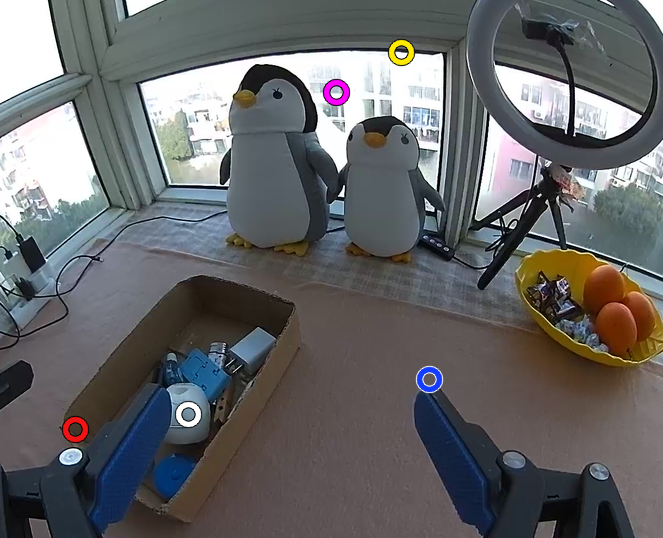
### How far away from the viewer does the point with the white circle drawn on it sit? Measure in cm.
26.5

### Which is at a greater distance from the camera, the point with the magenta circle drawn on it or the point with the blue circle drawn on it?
point with the magenta circle drawn on it

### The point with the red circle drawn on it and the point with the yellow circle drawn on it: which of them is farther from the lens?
point with the yellow circle drawn on it

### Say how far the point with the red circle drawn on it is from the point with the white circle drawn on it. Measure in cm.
15.1

